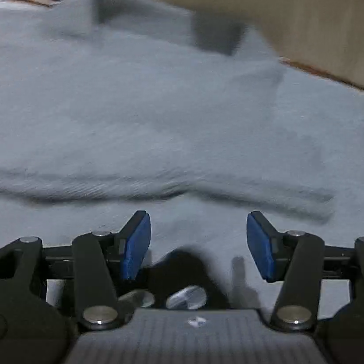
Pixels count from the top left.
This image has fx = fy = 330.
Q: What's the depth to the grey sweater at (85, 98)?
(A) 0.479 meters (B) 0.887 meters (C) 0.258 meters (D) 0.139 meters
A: (C)
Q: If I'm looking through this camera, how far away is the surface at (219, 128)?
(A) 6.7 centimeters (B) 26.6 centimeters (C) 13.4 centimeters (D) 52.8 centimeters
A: (B)
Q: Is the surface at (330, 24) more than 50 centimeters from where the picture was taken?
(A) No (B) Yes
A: (A)
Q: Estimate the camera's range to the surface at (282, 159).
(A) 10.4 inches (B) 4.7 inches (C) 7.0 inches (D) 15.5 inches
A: (A)
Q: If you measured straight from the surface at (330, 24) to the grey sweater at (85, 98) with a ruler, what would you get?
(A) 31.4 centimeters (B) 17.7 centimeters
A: (A)
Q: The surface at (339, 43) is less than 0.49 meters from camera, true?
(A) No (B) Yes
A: (B)
